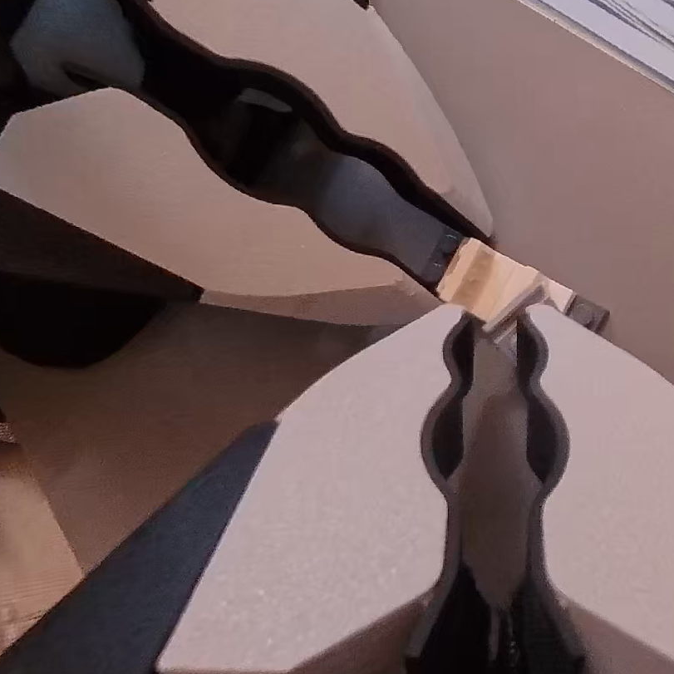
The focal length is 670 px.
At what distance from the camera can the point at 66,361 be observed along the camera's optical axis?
9.53 inches

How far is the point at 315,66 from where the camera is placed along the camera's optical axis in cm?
14.2

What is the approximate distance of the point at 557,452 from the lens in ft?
0.297

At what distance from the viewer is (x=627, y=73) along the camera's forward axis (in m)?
0.149

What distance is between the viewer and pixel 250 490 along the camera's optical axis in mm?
88

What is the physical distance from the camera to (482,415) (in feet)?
0.525

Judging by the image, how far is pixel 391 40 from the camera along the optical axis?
0.146 m

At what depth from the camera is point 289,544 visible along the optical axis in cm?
8.0

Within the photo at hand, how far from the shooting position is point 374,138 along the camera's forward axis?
145mm

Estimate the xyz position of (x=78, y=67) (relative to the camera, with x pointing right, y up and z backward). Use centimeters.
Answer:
(-4.9, 5.4, -15.5)
